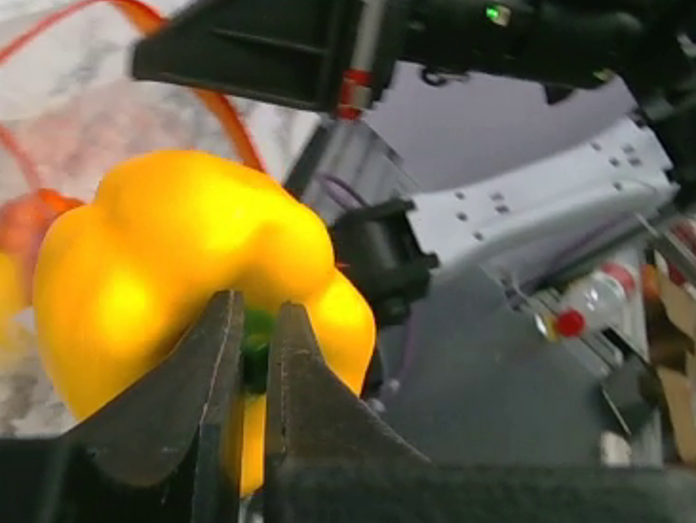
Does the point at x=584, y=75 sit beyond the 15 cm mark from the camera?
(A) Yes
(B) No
(A) Yes
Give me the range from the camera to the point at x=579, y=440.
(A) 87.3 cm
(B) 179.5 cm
(A) 87.3 cm
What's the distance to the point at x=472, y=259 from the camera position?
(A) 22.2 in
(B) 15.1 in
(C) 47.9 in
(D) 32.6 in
(A) 22.2 in
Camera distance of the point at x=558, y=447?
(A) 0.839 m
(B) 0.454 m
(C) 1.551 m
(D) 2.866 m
(A) 0.839 m
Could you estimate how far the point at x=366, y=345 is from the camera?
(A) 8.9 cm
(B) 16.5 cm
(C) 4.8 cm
(B) 16.5 cm
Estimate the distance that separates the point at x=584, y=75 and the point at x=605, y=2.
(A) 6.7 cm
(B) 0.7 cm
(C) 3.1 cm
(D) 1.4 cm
(C) 3.1 cm
